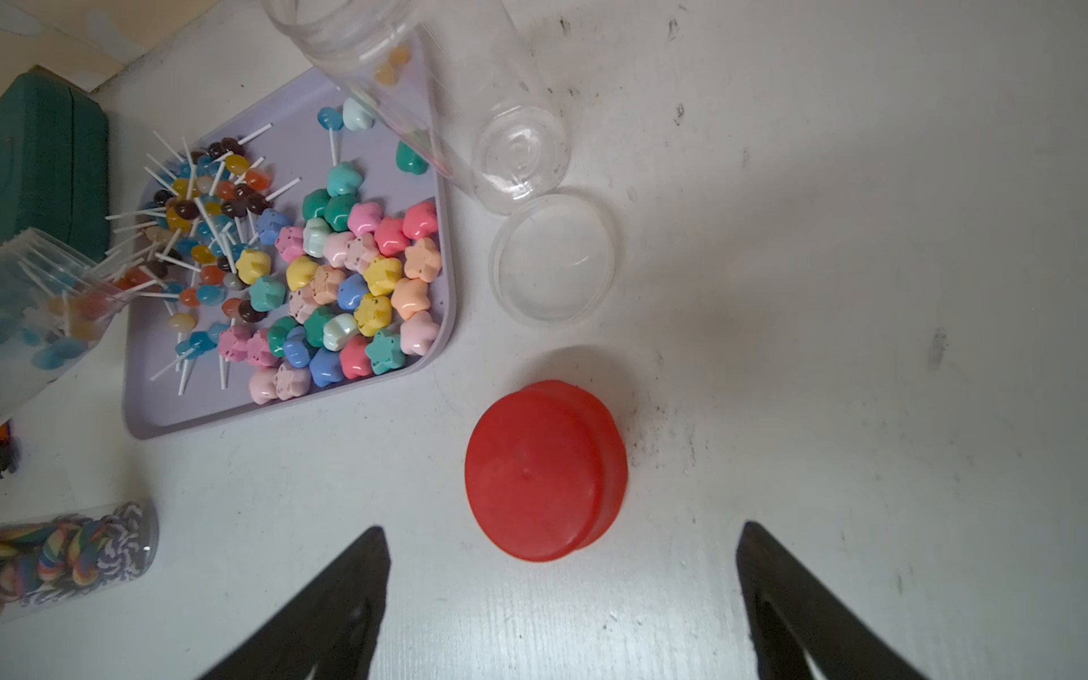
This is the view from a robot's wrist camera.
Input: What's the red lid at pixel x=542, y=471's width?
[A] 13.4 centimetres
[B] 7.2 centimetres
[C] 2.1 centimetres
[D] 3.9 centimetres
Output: [B] 7.2 centimetres
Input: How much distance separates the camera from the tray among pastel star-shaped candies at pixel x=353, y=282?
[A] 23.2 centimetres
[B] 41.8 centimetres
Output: [A] 23.2 centimetres
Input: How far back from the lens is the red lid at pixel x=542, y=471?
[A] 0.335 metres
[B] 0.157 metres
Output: [B] 0.157 metres
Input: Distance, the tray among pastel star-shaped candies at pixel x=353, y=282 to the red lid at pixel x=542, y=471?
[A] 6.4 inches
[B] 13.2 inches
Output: [A] 6.4 inches
